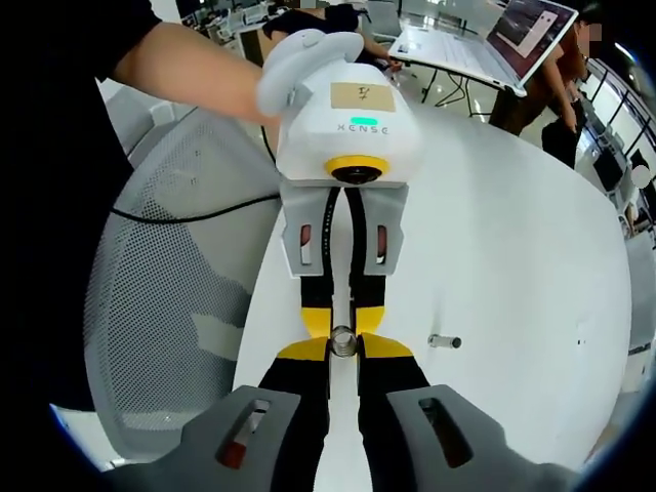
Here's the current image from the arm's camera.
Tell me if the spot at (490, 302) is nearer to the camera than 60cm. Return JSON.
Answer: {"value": true}
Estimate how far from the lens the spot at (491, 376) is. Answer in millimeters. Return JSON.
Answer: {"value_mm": 189}
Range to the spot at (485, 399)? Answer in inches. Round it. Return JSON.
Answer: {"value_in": 7}
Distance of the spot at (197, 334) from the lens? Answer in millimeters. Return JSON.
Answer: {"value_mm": 201}
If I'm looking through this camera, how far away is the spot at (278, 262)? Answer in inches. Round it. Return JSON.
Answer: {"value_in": 10}
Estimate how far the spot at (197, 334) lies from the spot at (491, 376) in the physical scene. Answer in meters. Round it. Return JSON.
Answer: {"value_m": 0.37}
